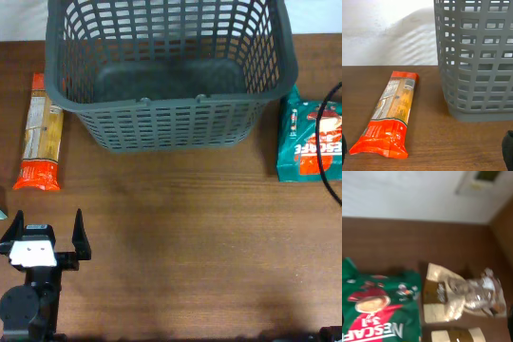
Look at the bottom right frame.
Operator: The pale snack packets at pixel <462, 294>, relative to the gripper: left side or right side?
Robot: right
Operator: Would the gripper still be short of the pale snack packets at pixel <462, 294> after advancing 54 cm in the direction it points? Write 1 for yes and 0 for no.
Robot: 0
